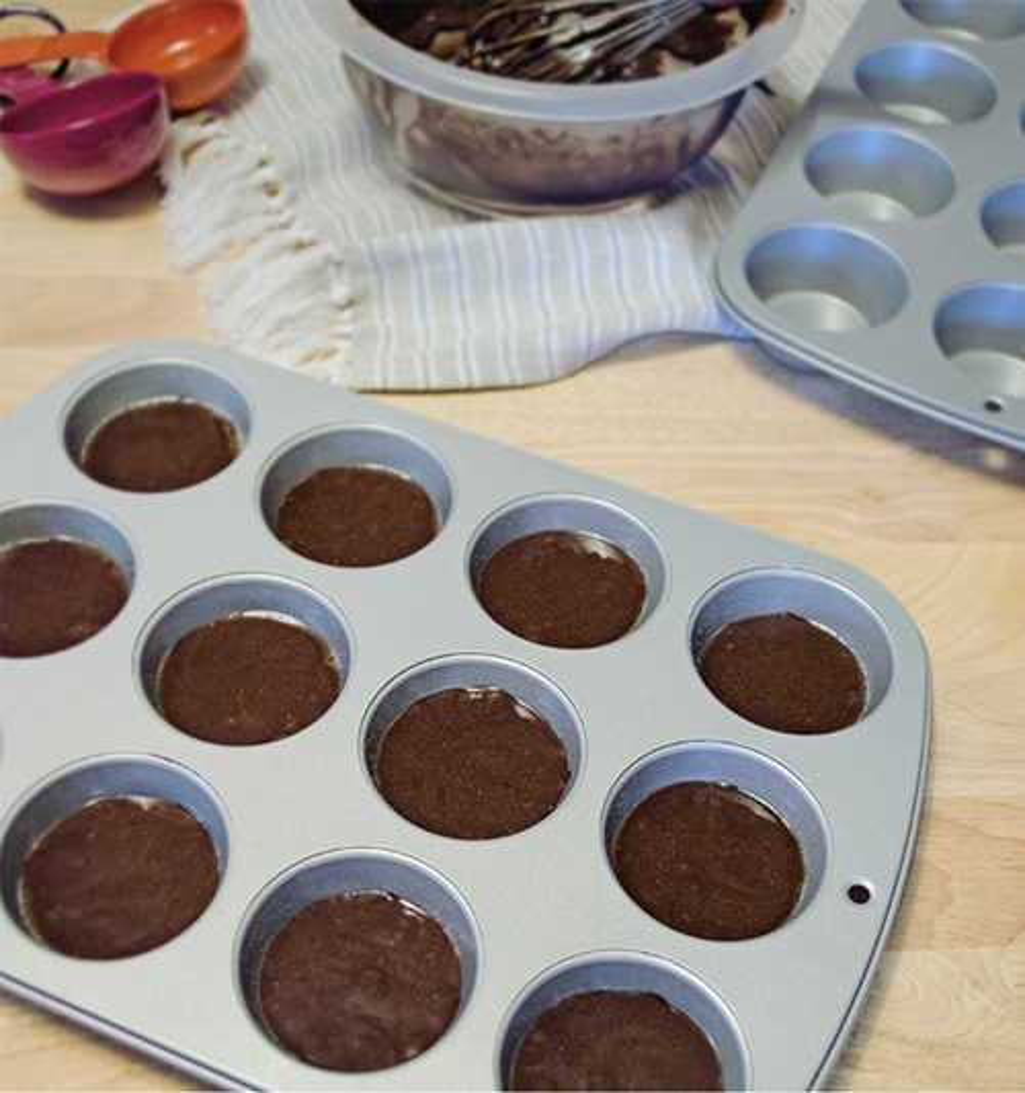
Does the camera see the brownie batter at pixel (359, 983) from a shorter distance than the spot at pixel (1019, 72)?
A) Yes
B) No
A

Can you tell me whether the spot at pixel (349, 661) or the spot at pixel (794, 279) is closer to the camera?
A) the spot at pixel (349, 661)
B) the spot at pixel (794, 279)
A

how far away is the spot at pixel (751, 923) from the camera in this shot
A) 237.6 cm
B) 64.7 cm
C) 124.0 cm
B

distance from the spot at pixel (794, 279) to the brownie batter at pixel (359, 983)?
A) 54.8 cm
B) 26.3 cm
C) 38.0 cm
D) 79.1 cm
C

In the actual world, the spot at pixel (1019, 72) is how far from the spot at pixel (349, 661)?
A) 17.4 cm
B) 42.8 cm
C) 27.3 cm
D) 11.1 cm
B

